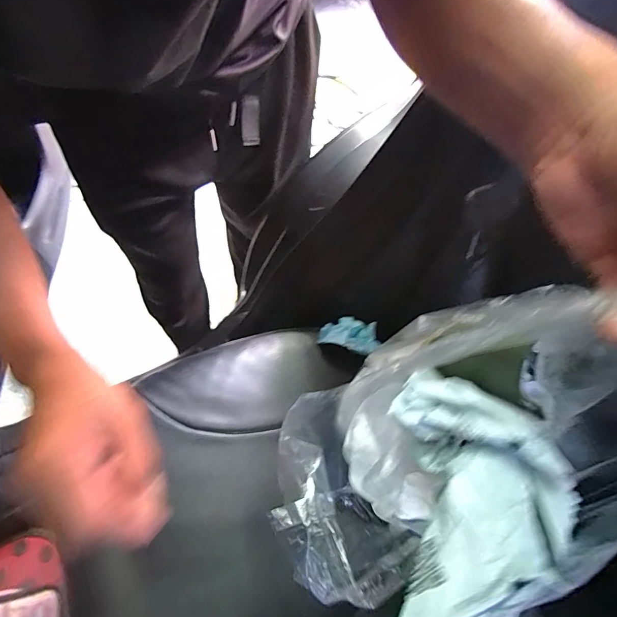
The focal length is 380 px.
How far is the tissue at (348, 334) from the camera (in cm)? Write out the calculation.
Opposite edges: (320, 329), (380, 344)
Actual size ≈ 7.8 cm
Size in pixels = sqrt((380 - 320)^2 + (344 - 329)^2) = 62 px
Depth = focal length * actual size / size in pixels = 380 * 7.8 / 62 = 47.8 cm
